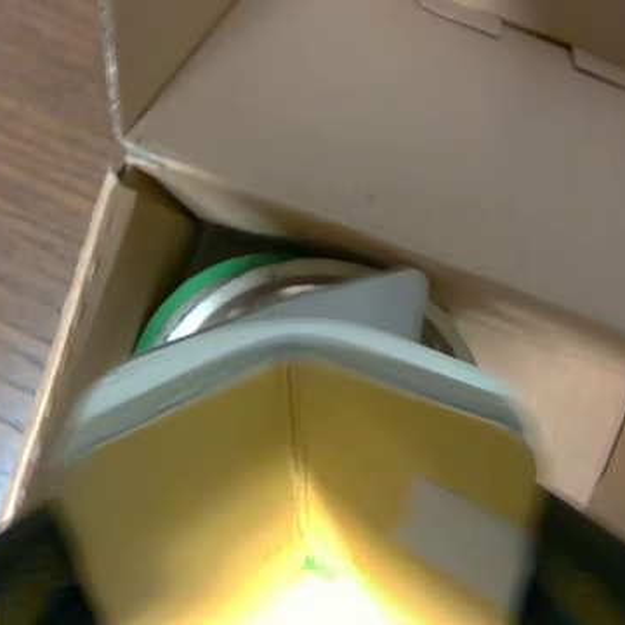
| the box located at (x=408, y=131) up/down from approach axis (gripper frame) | Up: 5.2 centimeters |
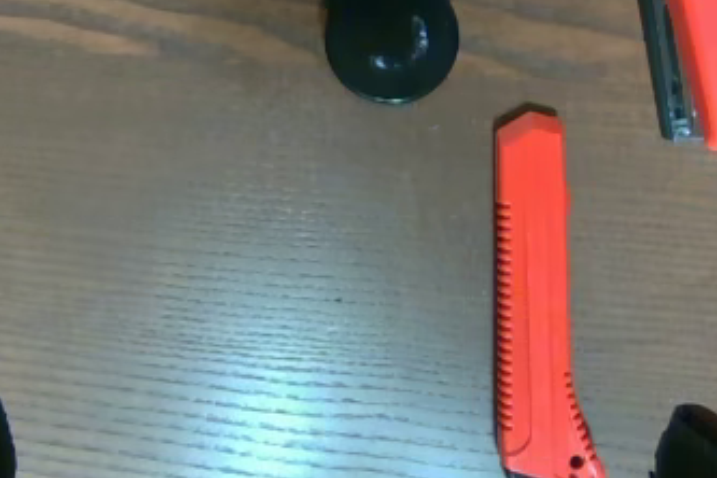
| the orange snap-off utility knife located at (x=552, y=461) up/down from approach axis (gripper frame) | Down: 12.8 centimeters |
